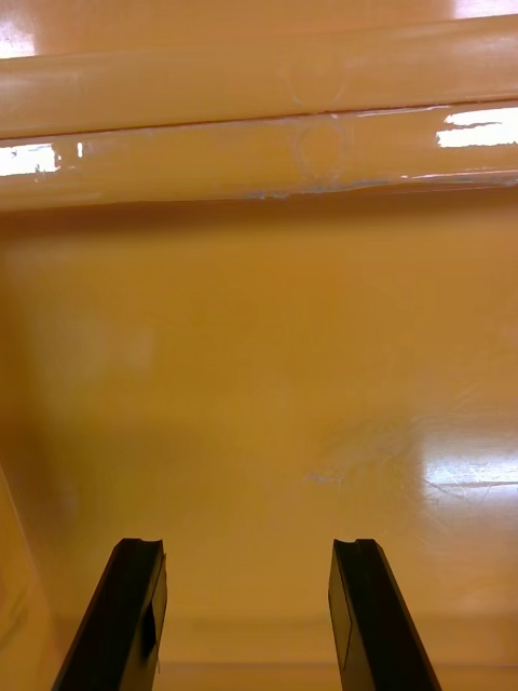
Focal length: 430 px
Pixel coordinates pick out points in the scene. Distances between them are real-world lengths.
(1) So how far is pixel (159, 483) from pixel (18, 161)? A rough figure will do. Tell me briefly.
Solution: About 158 mm apart.
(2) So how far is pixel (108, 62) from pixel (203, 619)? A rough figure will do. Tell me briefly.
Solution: About 267 mm apart.
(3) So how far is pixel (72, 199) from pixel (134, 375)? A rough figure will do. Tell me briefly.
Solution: About 102 mm apart.
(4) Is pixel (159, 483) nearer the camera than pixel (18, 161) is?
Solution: No
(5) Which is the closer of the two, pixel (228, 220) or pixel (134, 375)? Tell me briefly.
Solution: Should be pixel (228, 220).
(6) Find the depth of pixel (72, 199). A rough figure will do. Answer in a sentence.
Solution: That's 100 mm.
